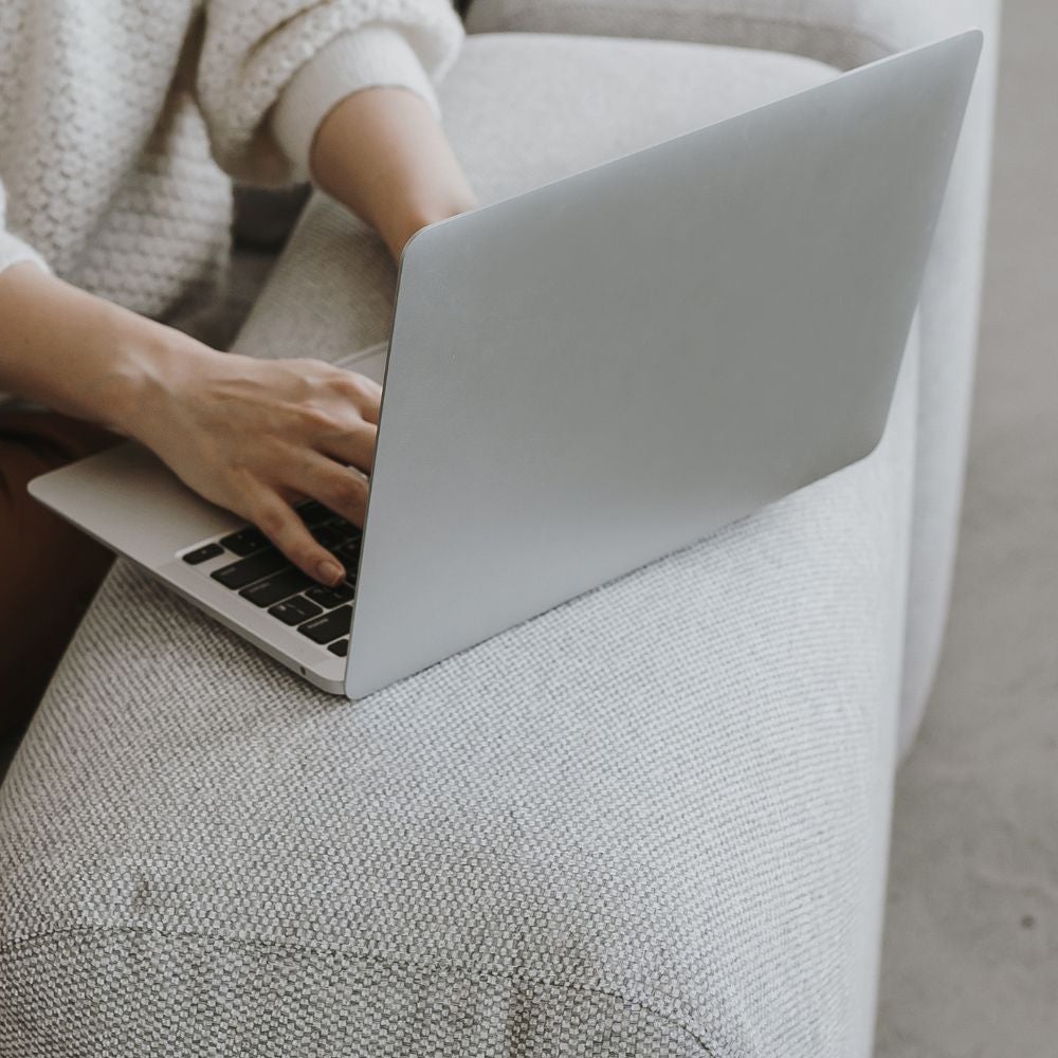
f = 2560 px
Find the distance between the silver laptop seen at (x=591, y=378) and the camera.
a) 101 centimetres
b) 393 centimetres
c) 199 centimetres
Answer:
a
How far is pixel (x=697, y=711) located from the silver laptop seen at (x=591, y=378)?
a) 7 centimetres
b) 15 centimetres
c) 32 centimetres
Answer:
b
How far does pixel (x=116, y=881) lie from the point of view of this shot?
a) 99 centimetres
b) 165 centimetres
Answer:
a
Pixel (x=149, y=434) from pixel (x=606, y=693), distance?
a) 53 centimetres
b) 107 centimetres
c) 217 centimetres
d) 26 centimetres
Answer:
d
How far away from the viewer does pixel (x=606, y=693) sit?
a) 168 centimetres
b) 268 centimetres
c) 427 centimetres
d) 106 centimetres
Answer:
d
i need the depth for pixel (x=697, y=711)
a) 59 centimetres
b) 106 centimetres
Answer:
b
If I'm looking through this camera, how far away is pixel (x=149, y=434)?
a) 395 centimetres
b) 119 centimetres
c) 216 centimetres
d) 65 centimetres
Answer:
b
